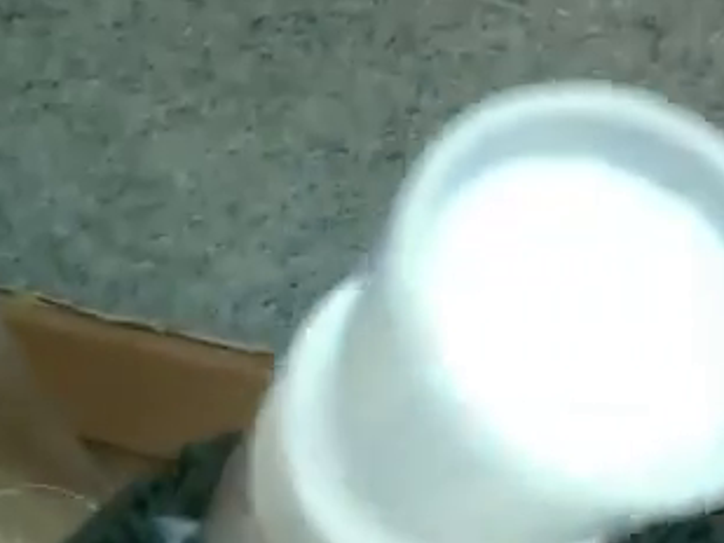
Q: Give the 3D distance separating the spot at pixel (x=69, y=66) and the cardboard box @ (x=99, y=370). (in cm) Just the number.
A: 10.1
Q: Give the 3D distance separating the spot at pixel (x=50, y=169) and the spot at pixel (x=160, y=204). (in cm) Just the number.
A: 2.6
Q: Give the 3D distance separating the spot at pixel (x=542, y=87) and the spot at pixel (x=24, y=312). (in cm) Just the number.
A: 12.6
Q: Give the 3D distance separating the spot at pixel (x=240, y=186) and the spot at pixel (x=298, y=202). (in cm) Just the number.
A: 1.3
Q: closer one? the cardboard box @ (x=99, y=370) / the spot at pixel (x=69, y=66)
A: cardboard box @ (x=99, y=370)
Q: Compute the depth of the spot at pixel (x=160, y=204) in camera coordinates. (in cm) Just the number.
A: 22.4
